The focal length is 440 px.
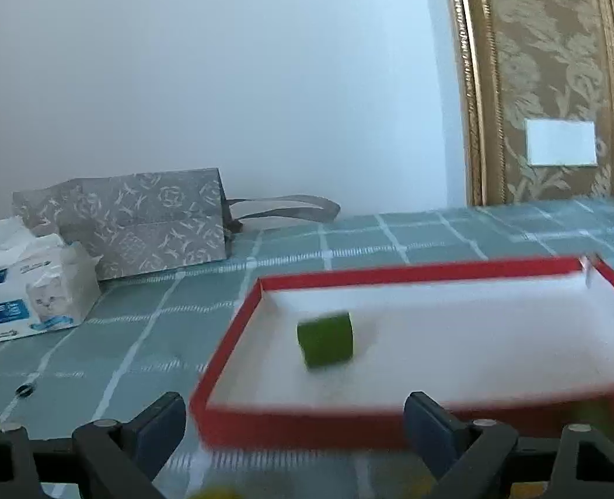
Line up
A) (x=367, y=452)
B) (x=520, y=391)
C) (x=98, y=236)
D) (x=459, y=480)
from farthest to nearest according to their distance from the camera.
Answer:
(x=98, y=236)
(x=520, y=391)
(x=367, y=452)
(x=459, y=480)

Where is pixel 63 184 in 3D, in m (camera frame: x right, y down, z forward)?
(-0.316, -0.092, 0.507)

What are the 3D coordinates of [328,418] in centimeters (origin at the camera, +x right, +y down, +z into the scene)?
(1.1, 8.3, 20.5)

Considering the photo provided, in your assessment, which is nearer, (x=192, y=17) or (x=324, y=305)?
(x=324, y=305)

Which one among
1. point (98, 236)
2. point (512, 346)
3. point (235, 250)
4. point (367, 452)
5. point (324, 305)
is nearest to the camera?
point (367, 452)

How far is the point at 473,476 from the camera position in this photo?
0.232 feet

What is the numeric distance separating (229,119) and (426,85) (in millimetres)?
378

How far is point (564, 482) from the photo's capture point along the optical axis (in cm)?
6.3

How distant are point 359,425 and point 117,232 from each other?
0.42 meters

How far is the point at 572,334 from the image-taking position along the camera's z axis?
290mm

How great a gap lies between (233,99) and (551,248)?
587 mm

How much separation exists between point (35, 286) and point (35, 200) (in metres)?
0.17

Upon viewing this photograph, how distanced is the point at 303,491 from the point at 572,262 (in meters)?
0.31

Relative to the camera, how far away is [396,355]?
299mm

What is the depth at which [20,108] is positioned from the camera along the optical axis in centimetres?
73.4

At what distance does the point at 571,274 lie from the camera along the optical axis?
1.154 ft

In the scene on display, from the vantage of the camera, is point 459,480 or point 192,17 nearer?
point 459,480

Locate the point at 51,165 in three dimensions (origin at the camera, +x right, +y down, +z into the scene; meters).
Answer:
(-0.517, -0.184, 0.774)

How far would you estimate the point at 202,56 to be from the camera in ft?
2.43

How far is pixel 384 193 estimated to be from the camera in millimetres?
831

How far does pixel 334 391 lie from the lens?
26.9 centimetres

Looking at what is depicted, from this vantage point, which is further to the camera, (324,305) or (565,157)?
(565,157)

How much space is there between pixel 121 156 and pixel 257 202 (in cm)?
34.0
